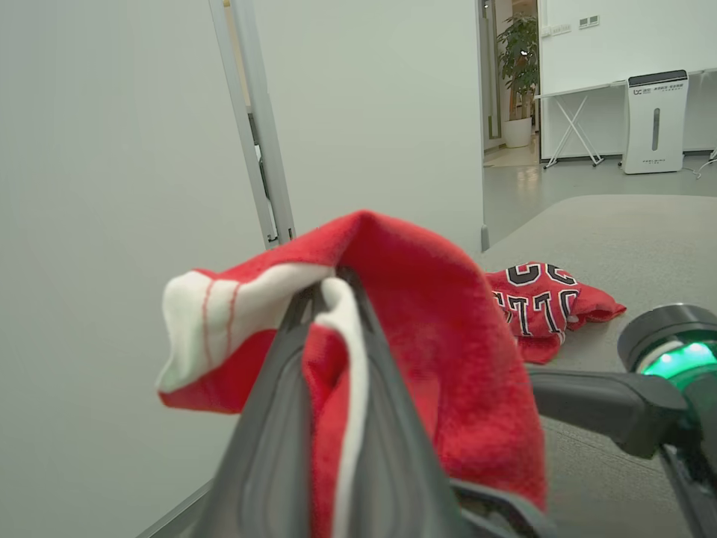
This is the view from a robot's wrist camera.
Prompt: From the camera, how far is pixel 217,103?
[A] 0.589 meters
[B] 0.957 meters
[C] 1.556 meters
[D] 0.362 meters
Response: A

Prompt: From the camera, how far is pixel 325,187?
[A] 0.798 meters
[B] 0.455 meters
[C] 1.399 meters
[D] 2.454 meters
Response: A

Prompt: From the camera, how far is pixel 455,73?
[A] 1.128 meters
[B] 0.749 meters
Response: A

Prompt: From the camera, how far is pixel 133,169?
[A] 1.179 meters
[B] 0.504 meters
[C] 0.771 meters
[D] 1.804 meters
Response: B

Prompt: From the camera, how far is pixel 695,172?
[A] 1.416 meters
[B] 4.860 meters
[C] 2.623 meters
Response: C

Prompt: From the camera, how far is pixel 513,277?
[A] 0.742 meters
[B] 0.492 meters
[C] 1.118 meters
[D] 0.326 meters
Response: B

